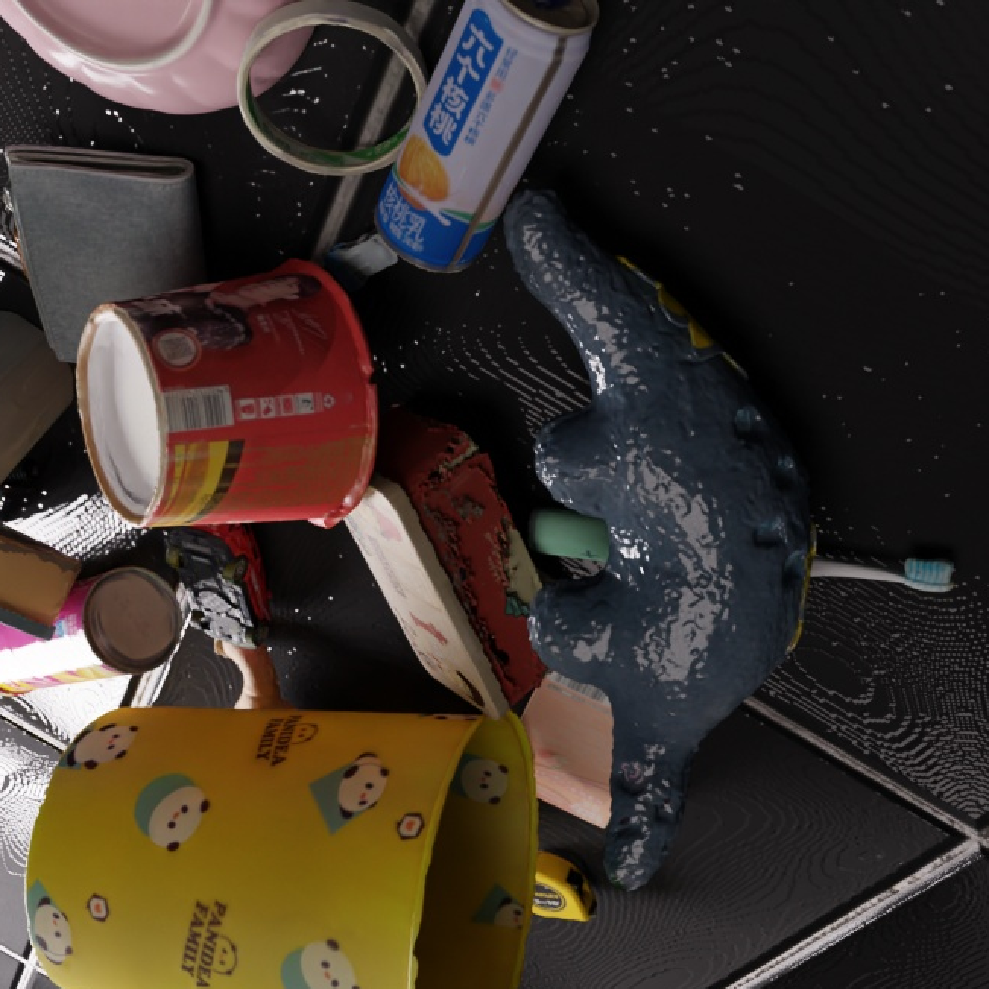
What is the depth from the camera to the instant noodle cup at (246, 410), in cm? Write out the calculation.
Edges: (75, 395), (377, 393)
Actual size across the line of sight ~ 15.1 cm
Apparent size = sqrt((377 - 75)**2 + (395 - 393)**2) = 302 px
Focal length ~ 1390 px
Distance from the camera = focal length * actual size / apparent size = 1390 * 15.1 / 302 = 69.5 cm
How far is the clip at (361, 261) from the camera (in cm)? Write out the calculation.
Edges: (333, 276), (386, 241)
Actual size across the line of sight ~ 3.1 cm
Apparent size = sqrt((386 - 333)**2 + (276 - 241)**2) = 64 px
Distance from the camera = focal length * actual size / apparent size = 1390 * 3.1 / 64 = 67.3 cm
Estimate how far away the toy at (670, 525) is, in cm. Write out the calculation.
Edges: (581, 228), (617, 889)
Actual size across the line of sight ~ 32.0 cm
Apparent size = sqrt((617 - 581)**2 + (889 - 228)**2) = 662 px
Distance from the camera = focal length * actual size / apparent size = 1390 * 32.0 / 662 = 67.2 cm
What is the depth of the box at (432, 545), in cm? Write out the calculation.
Edges: (381, 422), (528, 700)
Actual size across the line of sight ~ 17.4 cm
Apparent size = sqrt((528 - 381)**2 + (700 - 422)**2) = 314 px
Distance from the camera = focal length * actual size / apparent size = 1390 * 17.4 / 314 = 77.0 cm
